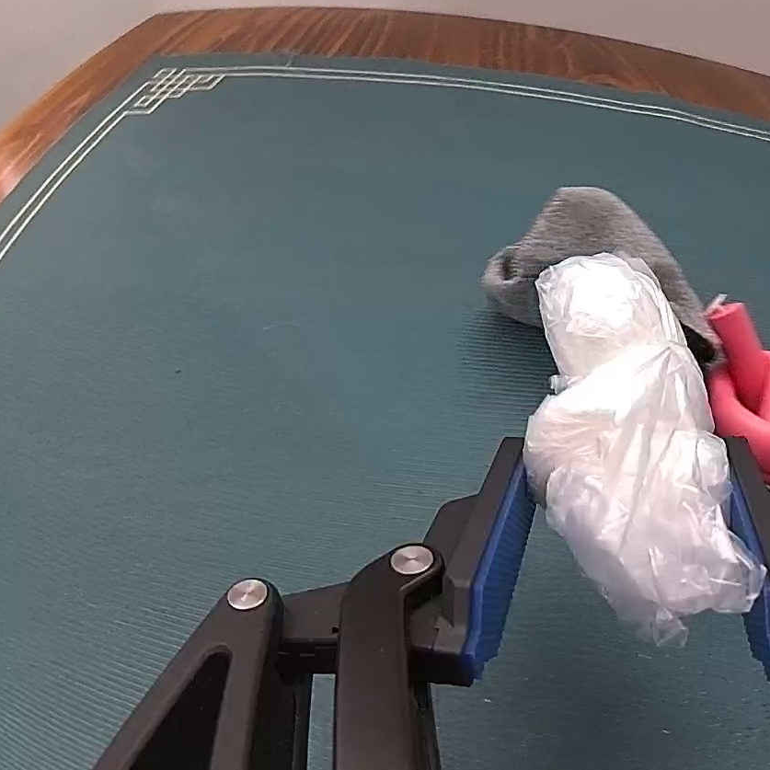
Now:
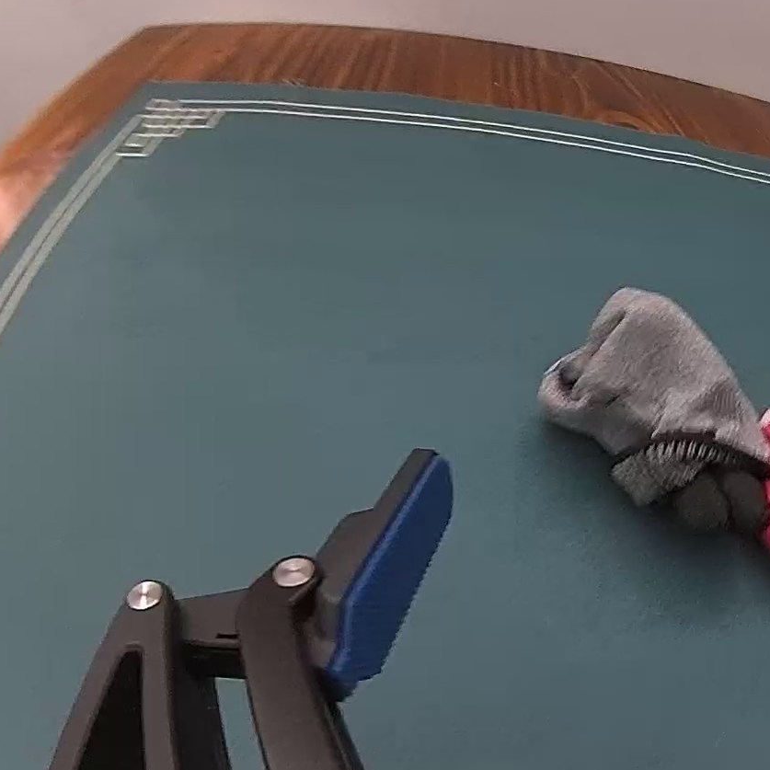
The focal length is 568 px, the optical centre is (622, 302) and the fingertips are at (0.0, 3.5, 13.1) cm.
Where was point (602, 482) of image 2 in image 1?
[545, 367]
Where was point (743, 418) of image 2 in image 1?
[686, 306]
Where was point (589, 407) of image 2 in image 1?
[522, 282]
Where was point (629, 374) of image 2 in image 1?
[562, 248]
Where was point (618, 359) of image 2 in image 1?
[551, 233]
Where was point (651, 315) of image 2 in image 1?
[586, 197]
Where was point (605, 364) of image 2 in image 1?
[538, 238]
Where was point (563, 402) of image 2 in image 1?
[500, 282]
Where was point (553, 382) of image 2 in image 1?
[495, 268]
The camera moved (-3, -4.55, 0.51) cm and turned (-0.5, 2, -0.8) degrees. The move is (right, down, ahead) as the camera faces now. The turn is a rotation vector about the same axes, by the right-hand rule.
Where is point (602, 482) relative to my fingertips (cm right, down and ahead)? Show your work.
In image 1: (545, 367)
Lens distortion: small
Without the rotation = (545, 367) rotated by (0.5, -2, 0.8) degrees = (524, 361)
Parallax in y = 361 - 482 = -121 px
Pixels from centre = 361 - 302 = 59 px
Depth = (focal length * move down - pixels from centre * move ahead) / parallax = (568 * (-4.55) - 59 * 0.51) / (-121) = (-2584.4 - 30.09) / (-121) = -2614.49 / (-121) = 21.6 cm
Right of the camera: about -0.8 cm
Down from the camera: about 7.1 cm
Offset = (right, down, depth) - fingertips = (-0.8, 7.1, 21.6) - (0.0, 3.5, 13.1) = (-0.8, 3.6, 8.5) cm
Between the fingers? no
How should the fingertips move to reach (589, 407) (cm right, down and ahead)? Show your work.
In image 1: (522, 282)
Lens distortion: small
Without the rotation = (522, 282) rotated by (0.5, -2, 0.8) degrees = (502, 275)
Parallax in y = 275 - 407 = -132 px
Pixels from centre = 275 - 302 = -27 px
Depth = (focal length * move down - pixels from centre * move ahead) / parallax = (568 * (-4.55) - (-27) * 0.51) / (-132) = (-2584.4 - (-13.77)) / (-132) = -2570.63 / (-132) = 19.5 cm
Right of the camera = (x - centre x) * depth / focal length = (589 - 622) * 19.5 / 568 = -1.1 cm
Down from the camera = (y - centre y) * depth / focal length = (407 - 302) * 19.5 / 568 = 3.6 cm
Offset = (right, down, depth) - fingertips = (-1.1, 3.6, 19.5) - (0.0, 3.5, 13.1) = (-1.1, 0.1, 6.4) cm
Between the fingers? no
